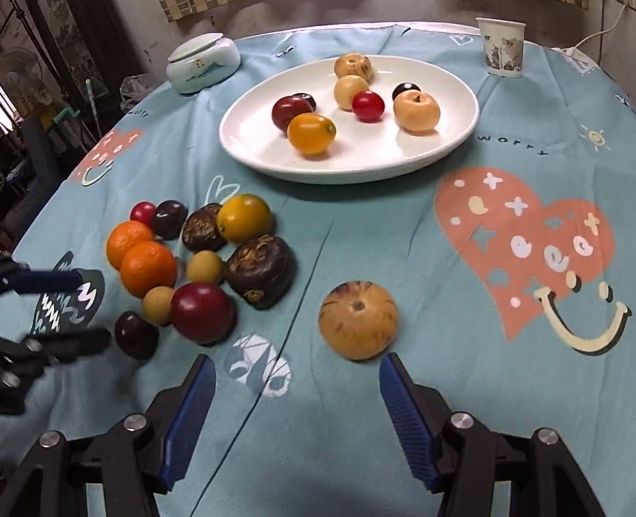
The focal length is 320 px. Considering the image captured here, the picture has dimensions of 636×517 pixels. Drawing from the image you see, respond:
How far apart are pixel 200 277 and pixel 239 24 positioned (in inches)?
50.47

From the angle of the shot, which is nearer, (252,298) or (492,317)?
(492,317)

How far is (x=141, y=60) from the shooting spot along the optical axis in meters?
1.247

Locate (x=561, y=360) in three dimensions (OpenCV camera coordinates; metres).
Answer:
(0.142, 0.055, 0.135)

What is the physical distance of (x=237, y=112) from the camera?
0.313 m

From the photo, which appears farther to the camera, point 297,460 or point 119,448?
point 297,460

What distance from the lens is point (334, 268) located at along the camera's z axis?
0.664 feet

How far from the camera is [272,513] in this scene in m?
0.122

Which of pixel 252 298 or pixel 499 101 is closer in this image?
pixel 252 298

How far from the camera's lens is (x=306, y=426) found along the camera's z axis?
15.0 centimetres

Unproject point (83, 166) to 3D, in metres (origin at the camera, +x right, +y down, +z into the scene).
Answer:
(-0.394, -0.166, 0.412)

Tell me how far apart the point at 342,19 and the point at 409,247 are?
3.602ft

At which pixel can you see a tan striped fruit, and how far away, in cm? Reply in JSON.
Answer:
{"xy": [357, 319], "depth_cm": 14.8}

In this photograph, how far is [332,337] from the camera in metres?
0.153

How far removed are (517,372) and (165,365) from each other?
218mm

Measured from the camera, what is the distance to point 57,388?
18.4cm

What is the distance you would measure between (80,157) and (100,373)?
2.764m

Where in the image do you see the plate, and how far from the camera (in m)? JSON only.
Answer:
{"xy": [451, 145], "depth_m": 0.203}

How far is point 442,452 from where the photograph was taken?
0.216 ft
